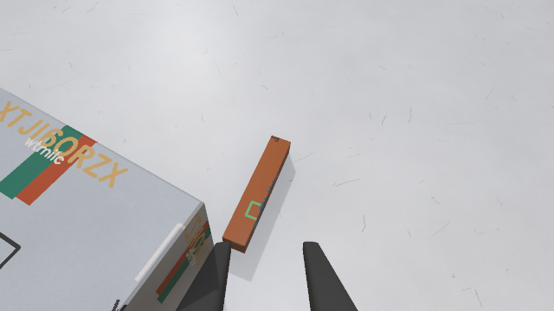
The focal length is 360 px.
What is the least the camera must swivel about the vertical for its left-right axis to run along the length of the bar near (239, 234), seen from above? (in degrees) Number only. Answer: 69
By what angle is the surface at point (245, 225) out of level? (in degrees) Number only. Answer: 0
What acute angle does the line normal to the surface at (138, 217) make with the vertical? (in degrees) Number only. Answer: 0
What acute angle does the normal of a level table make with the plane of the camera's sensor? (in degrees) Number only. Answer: 57
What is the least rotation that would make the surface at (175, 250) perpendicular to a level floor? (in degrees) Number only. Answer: 0
